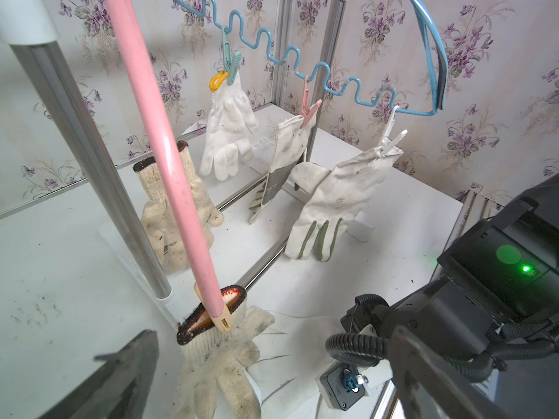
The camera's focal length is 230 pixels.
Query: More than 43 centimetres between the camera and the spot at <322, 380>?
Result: no
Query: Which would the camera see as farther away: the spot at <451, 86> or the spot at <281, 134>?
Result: spot at <451, 86>
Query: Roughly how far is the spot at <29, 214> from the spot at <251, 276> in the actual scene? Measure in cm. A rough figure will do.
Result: 48
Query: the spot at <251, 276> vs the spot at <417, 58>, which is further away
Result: spot at <417, 58>
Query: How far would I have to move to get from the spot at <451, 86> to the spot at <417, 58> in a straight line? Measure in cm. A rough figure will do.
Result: 11
